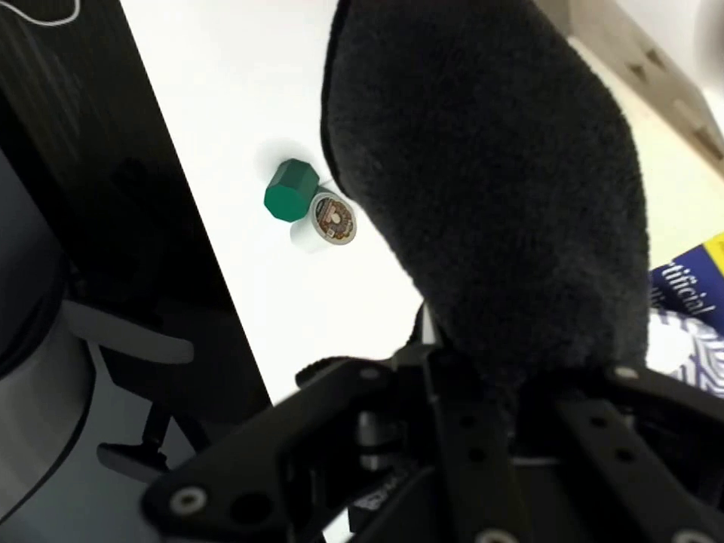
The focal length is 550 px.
**Question:** How far is pixel (516, 426) from me, looking through this camera? Reply in plain English.
**Answer:** From the viewpoint of this photo, pixel (516, 426) is 119 millimetres away.

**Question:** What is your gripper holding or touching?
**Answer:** A dark grey, fuzzy cloth

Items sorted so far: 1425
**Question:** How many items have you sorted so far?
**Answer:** 1425 items

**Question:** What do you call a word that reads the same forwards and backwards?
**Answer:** A word that reads the same in both directions is called a palindrome.

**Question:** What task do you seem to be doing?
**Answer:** I seem to be picking up or moving a dark cloth above a white table.

**Question:** Out of the spot near (493, 188) and pixel (182, 473), which one is the farther away? Reply in plain English.
**Answer:** Of the two, the spot near (493, 188) and pixel (182, 473), the farther is the spot near (493, 188).

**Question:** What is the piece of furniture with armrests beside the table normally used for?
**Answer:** It is a chair, normally used for sitting on.

